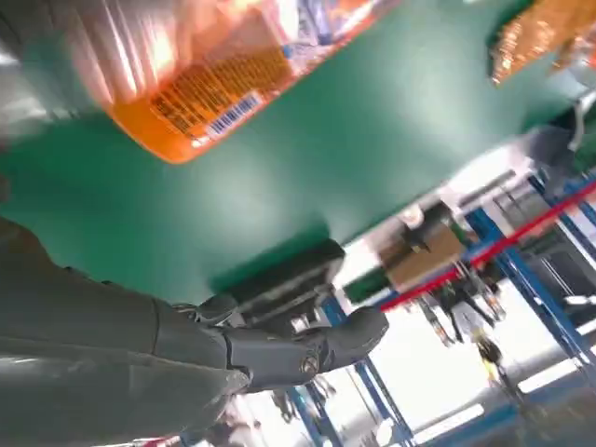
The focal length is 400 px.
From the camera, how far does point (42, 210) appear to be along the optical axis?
0.303 m

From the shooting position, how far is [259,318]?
86.3cm

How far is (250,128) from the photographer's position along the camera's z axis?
1.120ft

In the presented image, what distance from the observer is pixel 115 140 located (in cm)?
27.5

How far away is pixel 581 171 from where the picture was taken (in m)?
2.479
